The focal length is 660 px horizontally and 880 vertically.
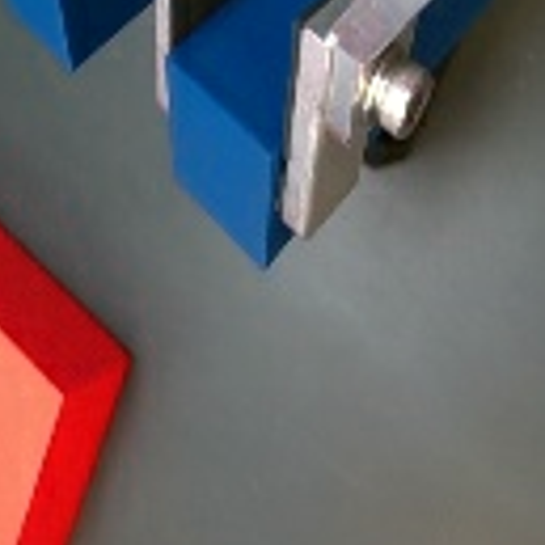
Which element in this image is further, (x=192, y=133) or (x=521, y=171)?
(x=521, y=171)

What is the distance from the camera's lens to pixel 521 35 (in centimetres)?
23.5

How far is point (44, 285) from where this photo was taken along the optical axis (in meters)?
0.307

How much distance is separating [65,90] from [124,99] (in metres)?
0.033

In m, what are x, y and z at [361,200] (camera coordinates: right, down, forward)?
(0.034, -0.021, 0.262)

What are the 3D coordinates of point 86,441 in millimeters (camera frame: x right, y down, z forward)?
(-85, 58, 298)

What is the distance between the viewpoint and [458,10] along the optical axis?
7.08 inches

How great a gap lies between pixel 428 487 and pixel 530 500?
1.42 inches

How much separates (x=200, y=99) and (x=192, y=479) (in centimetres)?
18.8

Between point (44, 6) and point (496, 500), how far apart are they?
20.5 centimetres

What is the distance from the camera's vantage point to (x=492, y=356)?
25.1cm

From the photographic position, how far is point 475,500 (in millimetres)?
259

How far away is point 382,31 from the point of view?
0.375 ft

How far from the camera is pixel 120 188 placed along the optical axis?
0.983 ft

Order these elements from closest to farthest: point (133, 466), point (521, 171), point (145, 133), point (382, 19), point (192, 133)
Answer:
point (382, 19)
point (192, 133)
point (521, 171)
point (145, 133)
point (133, 466)

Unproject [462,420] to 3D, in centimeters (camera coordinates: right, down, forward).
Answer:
(7.1, 4.2, 25.7)

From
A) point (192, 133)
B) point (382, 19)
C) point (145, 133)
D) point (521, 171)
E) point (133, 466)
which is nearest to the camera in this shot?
point (382, 19)

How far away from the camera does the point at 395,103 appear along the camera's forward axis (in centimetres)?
11.6

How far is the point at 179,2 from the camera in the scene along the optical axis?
0.480ft

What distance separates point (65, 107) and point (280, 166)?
7.74 inches

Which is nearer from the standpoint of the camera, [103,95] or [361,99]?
[361,99]

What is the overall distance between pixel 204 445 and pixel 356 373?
76 millimetres

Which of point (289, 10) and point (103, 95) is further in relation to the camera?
point (103, 95)
